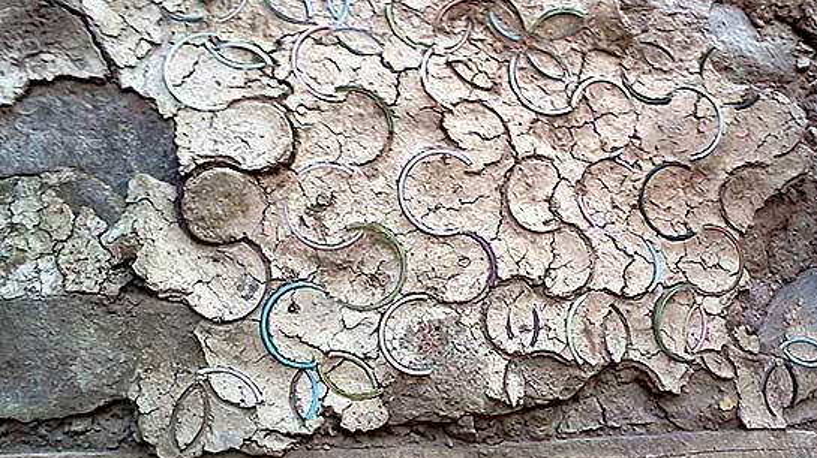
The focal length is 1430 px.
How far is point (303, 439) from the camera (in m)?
1.07
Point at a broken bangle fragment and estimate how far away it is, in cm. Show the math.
Position in the image: (267, 324)
Opposite edges: (281, 362), (285, 283)
Apparent size = sqrt((285 - 281)^2 + (362 - 283)^2) = 79 px
Actual size ≈ 5.9 cm
Distance = focal length * actual size / apparent size = 1430 * 5.9 / 79 = 106.8 cm
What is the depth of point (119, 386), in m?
1.03
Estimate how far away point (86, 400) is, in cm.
102.9
